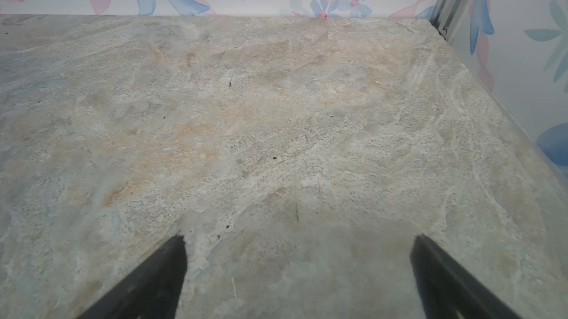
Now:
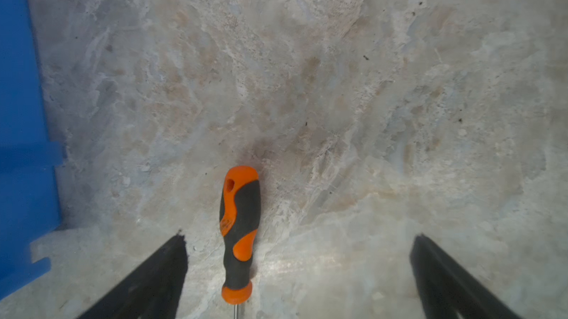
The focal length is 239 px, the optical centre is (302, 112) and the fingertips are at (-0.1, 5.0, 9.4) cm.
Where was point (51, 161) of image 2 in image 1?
out of view
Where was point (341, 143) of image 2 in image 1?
out of view
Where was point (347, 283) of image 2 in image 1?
out of view
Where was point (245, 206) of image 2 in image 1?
out of view
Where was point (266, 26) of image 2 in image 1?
[68, 240]
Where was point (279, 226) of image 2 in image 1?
out of view
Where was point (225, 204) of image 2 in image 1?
out of view
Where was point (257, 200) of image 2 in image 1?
out of view
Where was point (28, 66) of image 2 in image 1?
out of view
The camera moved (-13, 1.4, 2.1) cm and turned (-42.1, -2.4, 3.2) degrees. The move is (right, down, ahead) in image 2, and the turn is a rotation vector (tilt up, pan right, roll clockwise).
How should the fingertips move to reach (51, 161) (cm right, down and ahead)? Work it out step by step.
In image 1: out of view, so can't triangulate
Depth: about 15.8 cm
Right of the camera: about -16.7 cm
Down from the camera: about 3.1 cm
From the fingertips = (right, down, depth) - fingertips = (-16.7, 3.1, 15.8) - (-0.1, 5.0, 9.4) = (-16.6, -1.9, 6.4) cm
Between the fingers? no
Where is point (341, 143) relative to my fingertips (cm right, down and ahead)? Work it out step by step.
In image 1: out of view, so can't triangulate
Depth: about 16.7 cm
Right of the camera = (x - centre x) * depth / focal length = (341 - 302) * 16.7 / 239 = 2.7 cm
Down from the camera = (y - centre y) * depth / focal length = (143 - 112) * 16.7 / 239 = 2.2 cm
From the fingertips = (right, down, depth) - fingertips = (2.7, 2.2, 16.7) - (-0.1, 5.0, 9.4) = (2.8, -2.8, 7.3) cm
Between the fingers? no
